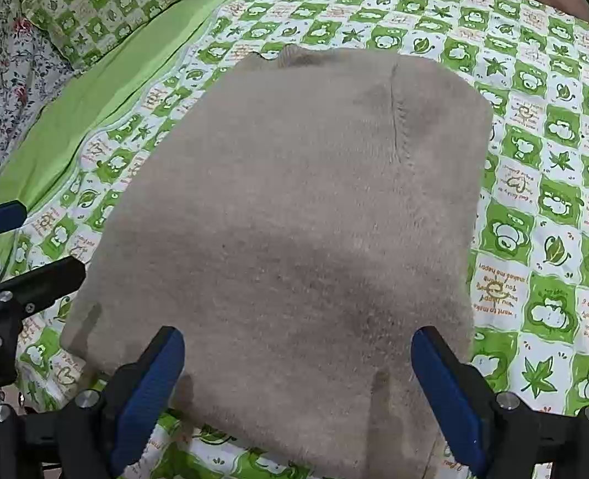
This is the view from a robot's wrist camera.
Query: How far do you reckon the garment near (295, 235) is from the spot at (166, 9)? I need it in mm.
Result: 583
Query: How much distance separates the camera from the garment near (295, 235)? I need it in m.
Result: 0.165
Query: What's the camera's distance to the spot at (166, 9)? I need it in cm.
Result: 48.9
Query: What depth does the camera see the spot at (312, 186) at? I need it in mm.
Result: 178
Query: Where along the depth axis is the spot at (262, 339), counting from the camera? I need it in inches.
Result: 6.0
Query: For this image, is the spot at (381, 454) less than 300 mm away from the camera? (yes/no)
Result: yes
